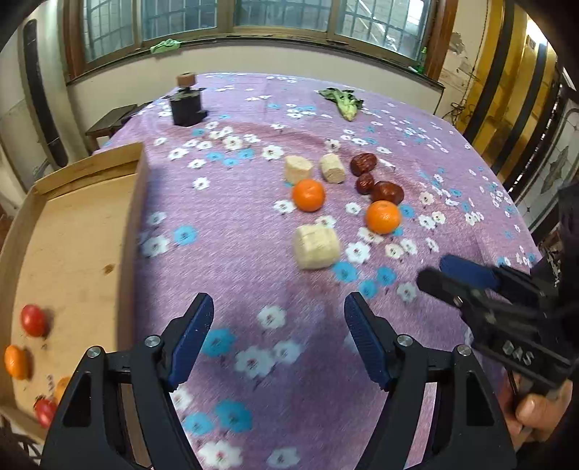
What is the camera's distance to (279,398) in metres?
0.119

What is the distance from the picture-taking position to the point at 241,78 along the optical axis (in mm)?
520

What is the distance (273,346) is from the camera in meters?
0.143

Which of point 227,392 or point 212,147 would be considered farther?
point 212,147

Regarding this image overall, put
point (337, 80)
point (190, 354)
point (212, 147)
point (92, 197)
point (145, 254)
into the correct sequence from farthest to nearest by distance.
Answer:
point (337, 80)
point (212, 147)
point (92, 197)
point (145, 254)
point (190, 354)

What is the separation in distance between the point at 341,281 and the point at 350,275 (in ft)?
0.035

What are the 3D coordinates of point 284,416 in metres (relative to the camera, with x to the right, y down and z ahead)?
(0.004, 0.117, 0.111)

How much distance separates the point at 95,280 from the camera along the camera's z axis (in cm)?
14.2

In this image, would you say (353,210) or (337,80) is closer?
(353,210)

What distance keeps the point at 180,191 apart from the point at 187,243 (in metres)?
0.073

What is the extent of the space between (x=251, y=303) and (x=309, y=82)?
0.629 m

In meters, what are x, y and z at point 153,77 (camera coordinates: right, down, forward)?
(-0.810, -1.035, 1.002)

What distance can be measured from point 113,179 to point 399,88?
4.826 feet

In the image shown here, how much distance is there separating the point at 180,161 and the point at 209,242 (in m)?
0.140

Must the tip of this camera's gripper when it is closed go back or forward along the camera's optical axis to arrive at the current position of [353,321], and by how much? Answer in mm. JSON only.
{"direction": "back", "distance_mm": 29}

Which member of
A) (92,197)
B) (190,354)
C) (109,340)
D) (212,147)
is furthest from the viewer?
(212,147)

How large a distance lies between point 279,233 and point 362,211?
97mm

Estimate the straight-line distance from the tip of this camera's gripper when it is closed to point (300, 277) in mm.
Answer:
51

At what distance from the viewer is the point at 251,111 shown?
36.9 centimetres

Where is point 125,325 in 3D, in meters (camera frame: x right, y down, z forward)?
(-0.097, 0.056, 0.109)

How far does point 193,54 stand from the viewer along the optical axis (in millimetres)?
915

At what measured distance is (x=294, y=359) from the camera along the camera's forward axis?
5.43 inches

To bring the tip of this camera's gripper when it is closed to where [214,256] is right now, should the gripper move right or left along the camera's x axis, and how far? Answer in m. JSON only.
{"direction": "left", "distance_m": 0.054}

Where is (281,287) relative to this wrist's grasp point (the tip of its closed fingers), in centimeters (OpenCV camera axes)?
(0.3, 0.5, 4.1)

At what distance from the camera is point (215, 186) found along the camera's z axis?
235mm

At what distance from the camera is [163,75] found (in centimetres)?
99.9

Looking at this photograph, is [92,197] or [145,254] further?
[92,197]
